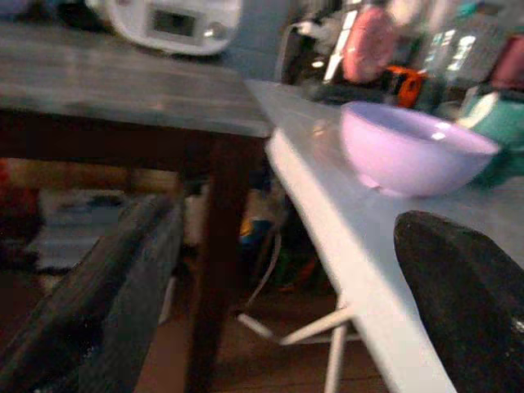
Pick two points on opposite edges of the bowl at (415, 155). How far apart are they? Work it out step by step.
Actual size ≈ 12.3 cm
Edge pixels: (341, 140), (483, 169)
Size in the image = √((483 − 341)² + (169 − 140)²) = 145 px
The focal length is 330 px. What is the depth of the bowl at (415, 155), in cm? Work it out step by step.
Depth = focal length × actual size ÷ size in the image = 330 × 12.3 ÷ 145 = 28.0 cm
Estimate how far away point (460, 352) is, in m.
0.071
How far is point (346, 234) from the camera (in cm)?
24.1
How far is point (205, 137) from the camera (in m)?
0.435
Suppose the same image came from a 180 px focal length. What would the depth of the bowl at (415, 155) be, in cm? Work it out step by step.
Depth = focal length × actual size ÷ size in the image = 180 × 12.3 ÷ 145 = 15.3 cm
